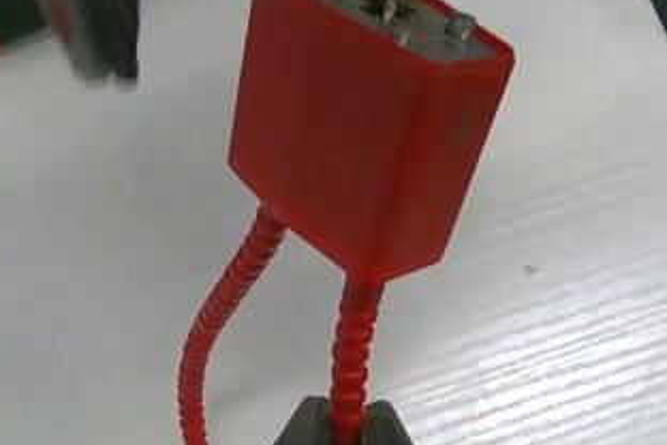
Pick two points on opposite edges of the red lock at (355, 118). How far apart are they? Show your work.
Actual span ≈ 3.3 cm
Endpoints: (242, 77), (475, 162)
Span in the image = sqrt((475 - 242)^2 + (162 - 77)^2) = 248 px
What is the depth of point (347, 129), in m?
0.10
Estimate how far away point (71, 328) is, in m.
0.23
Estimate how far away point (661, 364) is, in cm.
23.2
